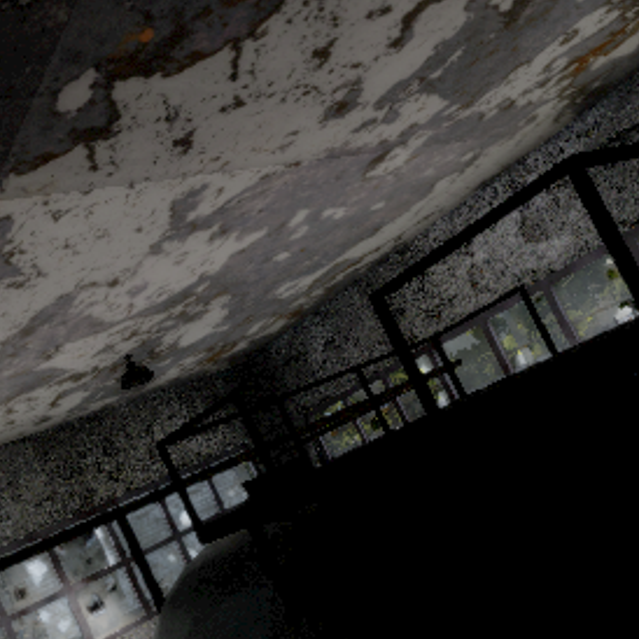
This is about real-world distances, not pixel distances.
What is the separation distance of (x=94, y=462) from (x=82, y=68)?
1123cm

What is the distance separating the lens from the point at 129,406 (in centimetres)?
1566

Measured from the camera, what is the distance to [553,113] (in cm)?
1100

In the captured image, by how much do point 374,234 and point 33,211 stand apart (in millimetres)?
7127

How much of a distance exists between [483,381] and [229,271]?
156 feet

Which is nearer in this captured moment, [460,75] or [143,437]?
[460,75]

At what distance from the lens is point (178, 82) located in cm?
549

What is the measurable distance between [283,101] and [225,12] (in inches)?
61.7

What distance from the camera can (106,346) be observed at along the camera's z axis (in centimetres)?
1083

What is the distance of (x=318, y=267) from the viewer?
12.7 m

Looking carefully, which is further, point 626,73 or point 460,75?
point 626,73

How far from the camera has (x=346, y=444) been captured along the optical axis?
67744 millimetres

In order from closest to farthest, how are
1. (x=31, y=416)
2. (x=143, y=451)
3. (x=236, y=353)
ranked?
1. (x=31, y=416)
2. (x=143, y=451)
3. (x=236, y=353)

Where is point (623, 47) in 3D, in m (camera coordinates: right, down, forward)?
(3.55, -3.13, 9.86)

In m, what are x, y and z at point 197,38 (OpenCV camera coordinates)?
(-0.83, -1.80, 5.14)

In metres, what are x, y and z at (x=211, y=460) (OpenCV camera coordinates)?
(-2.47, 3.22, 16.35)

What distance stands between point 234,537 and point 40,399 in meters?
5.69

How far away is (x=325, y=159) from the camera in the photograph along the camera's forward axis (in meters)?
8.32

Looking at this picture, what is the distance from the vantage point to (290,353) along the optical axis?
55.8 ft

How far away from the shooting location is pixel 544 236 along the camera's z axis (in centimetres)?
1249

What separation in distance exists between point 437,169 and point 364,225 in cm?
141

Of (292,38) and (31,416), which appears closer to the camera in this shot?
(292,38)

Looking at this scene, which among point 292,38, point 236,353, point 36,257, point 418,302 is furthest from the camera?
point 236,353
